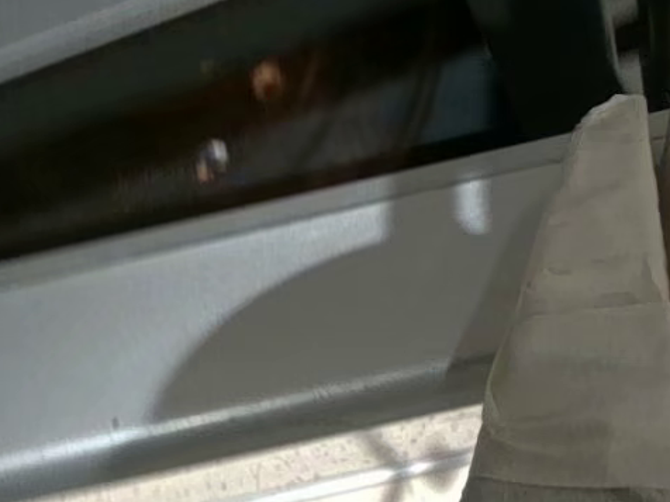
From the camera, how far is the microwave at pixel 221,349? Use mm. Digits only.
134
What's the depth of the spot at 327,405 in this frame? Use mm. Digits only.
128
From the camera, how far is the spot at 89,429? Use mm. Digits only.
138
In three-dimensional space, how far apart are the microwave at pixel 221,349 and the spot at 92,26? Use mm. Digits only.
59
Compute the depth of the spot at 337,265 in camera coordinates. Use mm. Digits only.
132
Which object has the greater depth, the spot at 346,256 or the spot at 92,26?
spot at 92,26
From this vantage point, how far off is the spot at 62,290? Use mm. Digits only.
146
